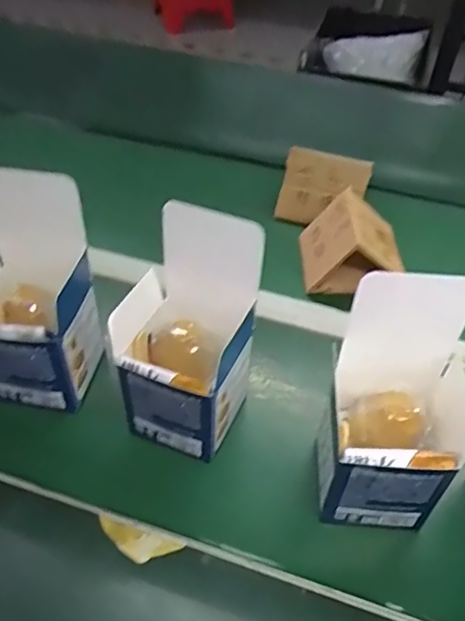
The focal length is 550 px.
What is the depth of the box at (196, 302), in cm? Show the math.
Opposite edges: (218, 211), (155, 441)
True span ~ 18.8 cm
Apparent span = sqrt((218 - 155)**2 + (441 - 211)**2) = 238 px
Depth = focal length * true span / apparent span = 550 * 18.8 / 238 = 43.4 cm
